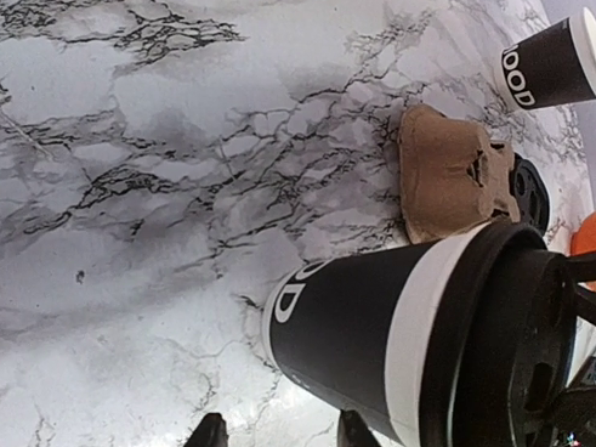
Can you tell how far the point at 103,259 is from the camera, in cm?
Looks like 15.6 centimetres.

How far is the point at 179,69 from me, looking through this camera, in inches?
That's 7.1 inches.

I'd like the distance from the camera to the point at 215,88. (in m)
0.190 metres from the camera.

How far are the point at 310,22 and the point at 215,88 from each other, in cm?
Roughly 8.2 centimetres in a straight line.

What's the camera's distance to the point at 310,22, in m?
Maybe 0.228 metres.

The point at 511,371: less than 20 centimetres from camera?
Yes.

